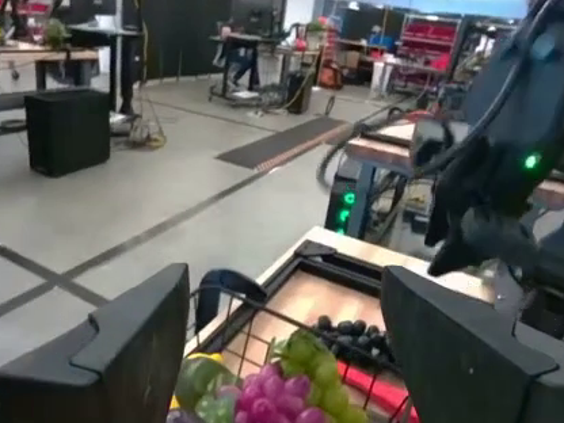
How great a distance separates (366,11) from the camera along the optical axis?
5.74 meters

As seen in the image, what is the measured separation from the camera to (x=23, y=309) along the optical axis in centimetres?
176.9

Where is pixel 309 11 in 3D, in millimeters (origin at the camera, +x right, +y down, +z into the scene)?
(355, -2635, 5793)

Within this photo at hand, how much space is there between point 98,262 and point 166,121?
3.07 m

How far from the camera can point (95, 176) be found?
10.531 feet

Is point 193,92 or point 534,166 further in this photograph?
point 193,92

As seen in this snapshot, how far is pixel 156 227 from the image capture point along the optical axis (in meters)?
2.62

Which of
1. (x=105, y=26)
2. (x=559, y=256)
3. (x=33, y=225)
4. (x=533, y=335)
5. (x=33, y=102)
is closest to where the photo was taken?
(x=533, y=335)

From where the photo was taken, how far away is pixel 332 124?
574.9cm

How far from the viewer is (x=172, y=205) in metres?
2.94

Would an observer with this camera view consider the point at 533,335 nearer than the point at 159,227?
Yes

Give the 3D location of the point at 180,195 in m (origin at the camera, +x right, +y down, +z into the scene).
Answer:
(-0.728, -0.112, 3.108)

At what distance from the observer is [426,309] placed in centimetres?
8.5

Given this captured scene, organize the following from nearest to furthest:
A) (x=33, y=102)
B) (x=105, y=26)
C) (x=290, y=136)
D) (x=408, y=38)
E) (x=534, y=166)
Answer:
(x=534, y=166) < (x=33, y=102) < (x=105, y=26) < (x=290, y=136) < (x=408, y=38)

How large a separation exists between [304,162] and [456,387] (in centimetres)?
415.8

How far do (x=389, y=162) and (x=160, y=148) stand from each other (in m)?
2.87

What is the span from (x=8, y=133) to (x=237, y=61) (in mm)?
3453

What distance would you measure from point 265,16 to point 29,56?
3.42 m

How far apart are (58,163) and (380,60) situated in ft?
14.20

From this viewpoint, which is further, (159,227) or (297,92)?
(297,92)

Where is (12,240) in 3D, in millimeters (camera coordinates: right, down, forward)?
(-1435, 155, 2237)

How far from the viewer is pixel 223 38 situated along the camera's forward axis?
5.72 m

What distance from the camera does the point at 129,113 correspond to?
4431mm
